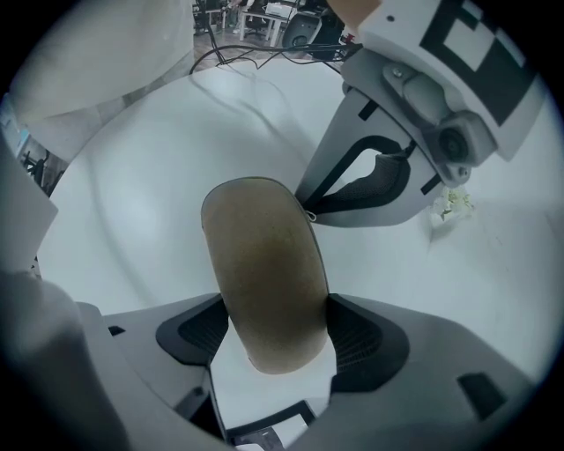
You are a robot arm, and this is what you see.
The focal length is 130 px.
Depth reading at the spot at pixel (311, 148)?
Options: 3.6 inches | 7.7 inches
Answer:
7.7 inches
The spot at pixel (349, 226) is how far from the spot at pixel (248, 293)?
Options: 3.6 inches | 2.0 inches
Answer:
3.6 inches
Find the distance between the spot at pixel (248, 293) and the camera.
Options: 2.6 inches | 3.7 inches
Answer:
2.6 inches
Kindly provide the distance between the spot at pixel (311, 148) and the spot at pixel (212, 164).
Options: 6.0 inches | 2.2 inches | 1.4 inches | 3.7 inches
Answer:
6.0 inches
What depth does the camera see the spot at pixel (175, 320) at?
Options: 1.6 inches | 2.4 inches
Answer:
1.6 inches
